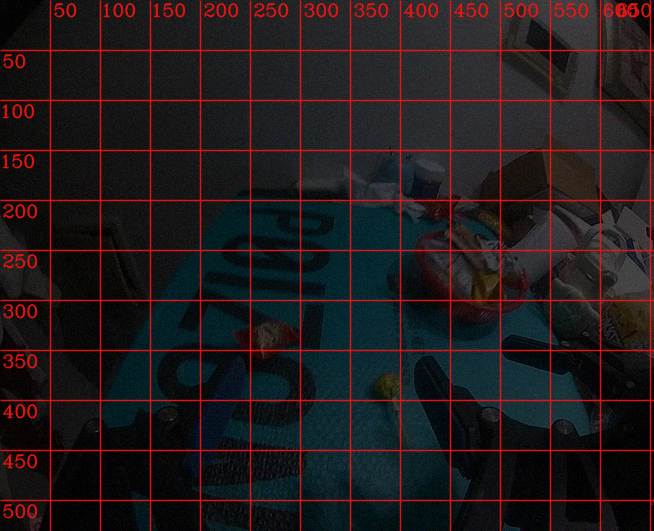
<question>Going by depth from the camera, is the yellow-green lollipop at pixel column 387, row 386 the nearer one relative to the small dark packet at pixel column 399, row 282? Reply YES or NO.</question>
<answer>YES</answer>
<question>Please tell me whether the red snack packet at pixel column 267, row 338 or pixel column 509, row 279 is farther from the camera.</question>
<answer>pixel column 509, row 279</answer>
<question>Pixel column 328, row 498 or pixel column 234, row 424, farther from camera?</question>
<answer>pixel column 234, row 424</answer>
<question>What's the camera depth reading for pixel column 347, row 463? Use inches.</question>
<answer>about 8.0 in</answer>
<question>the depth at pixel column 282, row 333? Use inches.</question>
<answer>about 11.2 in</answer>
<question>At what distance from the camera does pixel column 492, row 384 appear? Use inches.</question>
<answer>about 10.6 in</answer>
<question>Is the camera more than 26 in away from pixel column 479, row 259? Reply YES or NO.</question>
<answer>NO</answer>
